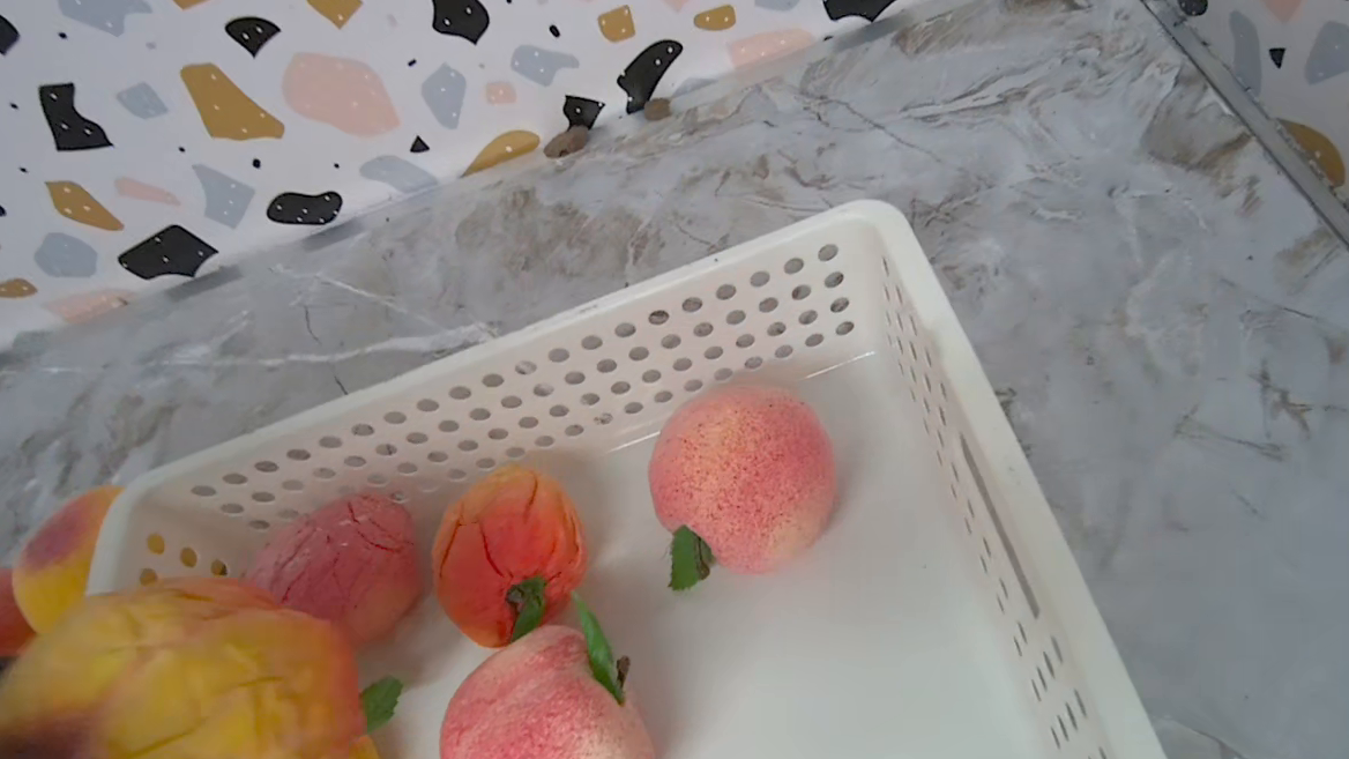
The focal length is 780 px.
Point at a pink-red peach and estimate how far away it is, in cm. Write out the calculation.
Position in the image: (742, 475)
Endpoints: (670, 419), (824, 526)
Apparent size = sqrt((824 - 670)^2 + (526 - 419)^2) = 188 px
Physical size ≈ 7.0 cm
Distance = focal length * physical size / apparent size = 780 * 7.0 / 188 = 29.0 cm
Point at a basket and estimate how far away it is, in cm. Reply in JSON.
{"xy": [888, 701], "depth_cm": 29.4}
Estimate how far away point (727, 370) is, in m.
0.355
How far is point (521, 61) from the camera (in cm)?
48.6
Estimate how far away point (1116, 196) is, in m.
0.384
